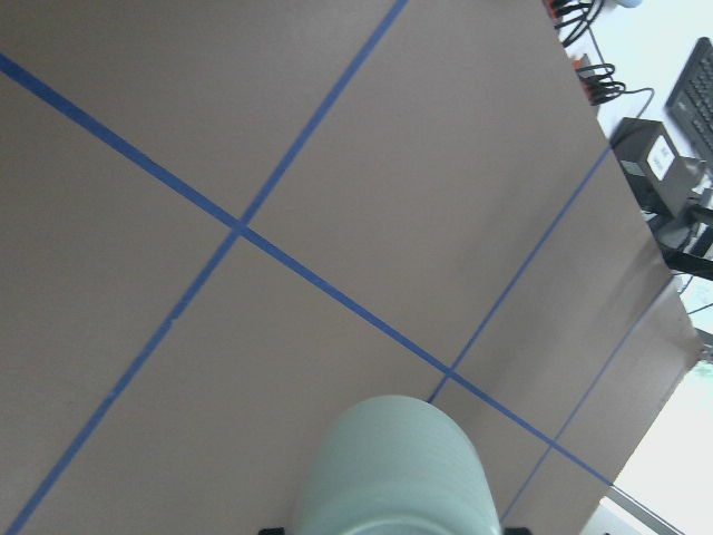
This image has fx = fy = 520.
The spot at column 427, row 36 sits 51.5 cm from the camera.
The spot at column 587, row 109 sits 69.0 cm from the camera.
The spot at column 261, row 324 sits 52.5 cm from the camera.
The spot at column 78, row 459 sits 46.6 cm from the camera.
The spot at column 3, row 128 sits 35.5 cm from the camera.
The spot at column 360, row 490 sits 13.0 cm from the camera.
